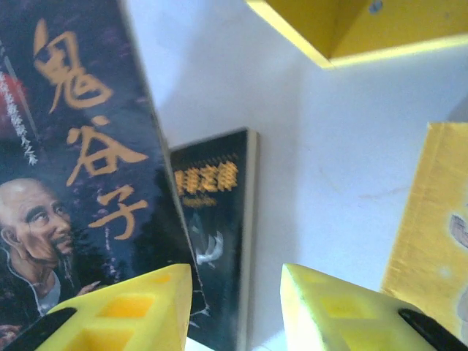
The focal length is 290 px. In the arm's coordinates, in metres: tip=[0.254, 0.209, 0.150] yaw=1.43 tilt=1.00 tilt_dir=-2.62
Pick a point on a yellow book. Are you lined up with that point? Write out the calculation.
Yellow book: pixel (426, 276)
Where the gripper would land if lowered vertically: (381, 264)
Error right in the image: about 0.028 m
Error up in the image: about -0.005 m
Image right, in the arm's axes = (cos(yaw), sin(yaw)) = (cos(1.43), sin(1.43)) = (0.140, 0.990)
Image up, in the arm's axes = (-sin(yaw), cos(yaw)) = (-0.990, 0.140)
Move = error right * image right + error up * image up = 0.028 * (0.140, 0.990) + (-0.005) * (-0.990, 0.140) = (0.009, 0.027) m
New position = tip + move = (0.254, 0.209) + (0.009, 0.027) = (0.263, 0.236) m
Length of the move = sqrt(0.009^2 + 0.027^2) = 0.028 m
Lined up (within 0.02 m)? 0.028 >= 0.02, so no
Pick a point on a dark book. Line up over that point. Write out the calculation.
Dark book: pixel (215, 167)
Where the gripper would land if lowered vertically: (381, 264)
Error right in the image: about -0.151 m
Error up in the image: about 0.095 m
Image right, in the arm's axes = (cos(yaw), sin(yaw)) = (cos(1.43), sin(1.43)) = (0.140, 0.990)
Image up, in the arm's axes = (-sin(yaw), cos(yaw)) = (-0.990, 0.140)
Move = error right * image right + error up * image up = -0.151 * (0.140, 0.990) + 0.095 * (-0.990, 0.140) = (-0.115, -0.136) m
New position = tip + move = (0.254, 0.209) + (-0.115, -0.136) = (0.139, 0.073) m
Length of the move = sqrt((-0.115)^2 + (-0.136)^2) = 0.178 m
Already lined up (within 0.02 m)? 0.178 >= 0.02, so no
